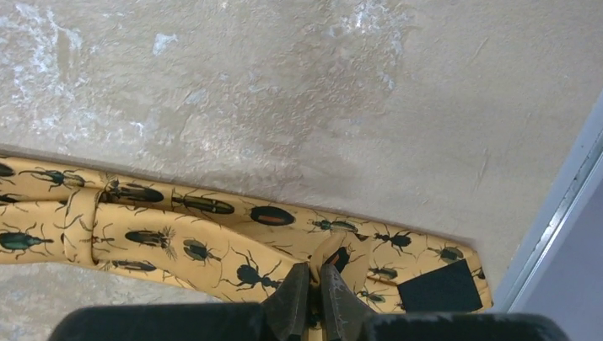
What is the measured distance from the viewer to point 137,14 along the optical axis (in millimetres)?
163

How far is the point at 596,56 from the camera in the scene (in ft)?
0.558

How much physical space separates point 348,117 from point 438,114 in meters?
0.046

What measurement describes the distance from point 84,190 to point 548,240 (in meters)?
0.269

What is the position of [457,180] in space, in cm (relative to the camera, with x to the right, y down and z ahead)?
(8.7, 0.6, 19.9)

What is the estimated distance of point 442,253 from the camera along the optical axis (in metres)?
0.211

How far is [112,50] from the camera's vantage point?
17.0 cm

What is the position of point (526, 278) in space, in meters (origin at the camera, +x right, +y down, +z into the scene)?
(0.149, 0.072, 0.232)

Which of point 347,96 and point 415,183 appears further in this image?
point 415,183

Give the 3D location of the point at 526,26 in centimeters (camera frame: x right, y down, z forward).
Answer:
(10.5, -6.7, 16.5)

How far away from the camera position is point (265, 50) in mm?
170

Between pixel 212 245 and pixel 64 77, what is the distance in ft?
0.349

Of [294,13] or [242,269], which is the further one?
[242,269]

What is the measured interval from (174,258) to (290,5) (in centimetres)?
14.2

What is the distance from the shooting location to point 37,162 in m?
0.190

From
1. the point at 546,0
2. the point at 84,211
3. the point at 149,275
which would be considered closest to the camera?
the point at 546,0

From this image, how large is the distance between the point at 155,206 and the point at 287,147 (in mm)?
78

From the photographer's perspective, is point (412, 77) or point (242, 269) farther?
point (242, 269)

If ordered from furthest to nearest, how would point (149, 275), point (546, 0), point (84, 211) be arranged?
point (149, 275) → point (84, 211) → point (546, 0)

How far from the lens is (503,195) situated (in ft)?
0.665

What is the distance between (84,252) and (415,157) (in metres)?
0.180

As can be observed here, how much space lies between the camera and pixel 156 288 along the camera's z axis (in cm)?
23.0

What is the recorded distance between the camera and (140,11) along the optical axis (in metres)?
0.163
